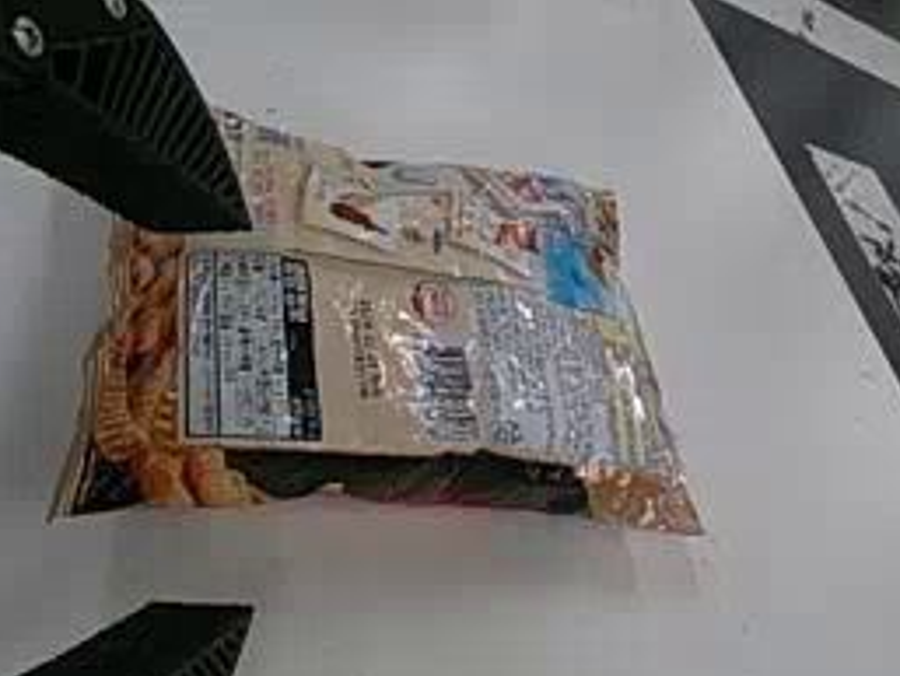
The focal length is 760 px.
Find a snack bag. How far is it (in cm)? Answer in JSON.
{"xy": [376, 352], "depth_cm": 22.9}
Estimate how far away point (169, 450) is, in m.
0.200
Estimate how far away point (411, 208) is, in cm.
26.7
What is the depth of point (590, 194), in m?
0.337
